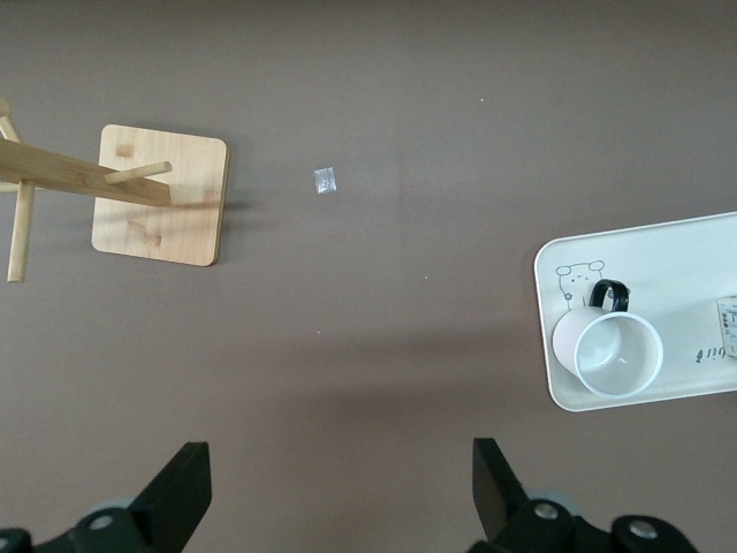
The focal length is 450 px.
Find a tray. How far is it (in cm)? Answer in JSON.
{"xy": [676, 267], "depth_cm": 54.7}
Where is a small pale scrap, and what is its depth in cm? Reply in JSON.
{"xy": [324, 175], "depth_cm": 55.7}
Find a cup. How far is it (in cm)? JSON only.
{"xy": [610, 348], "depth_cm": 55.7}
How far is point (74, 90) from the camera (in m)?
0.561
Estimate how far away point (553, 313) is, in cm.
55.5
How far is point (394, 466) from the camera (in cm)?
57.6
